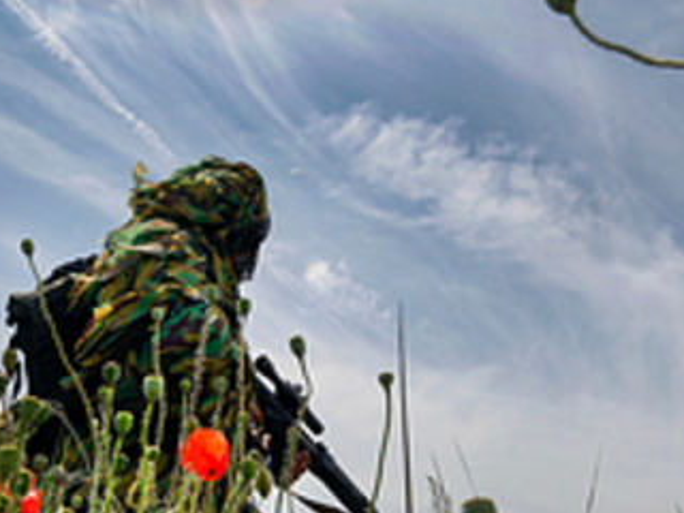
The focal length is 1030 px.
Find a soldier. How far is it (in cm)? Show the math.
Location: (148, 317)
Edges: (54, 460), (249, 165)
Apparent span = sqrt((249 - 54)^2 + (460 - 165)^2) = 354 px
Real span ≈ 79.7 cm
Depth = focal length * real span / apparent span = 1030 * 79.7 / 354 = 231.9 cm
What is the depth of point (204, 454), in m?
1.386
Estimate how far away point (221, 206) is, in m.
2.768
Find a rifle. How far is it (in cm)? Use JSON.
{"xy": [321, 460], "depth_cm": 246.1}
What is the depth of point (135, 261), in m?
2.363
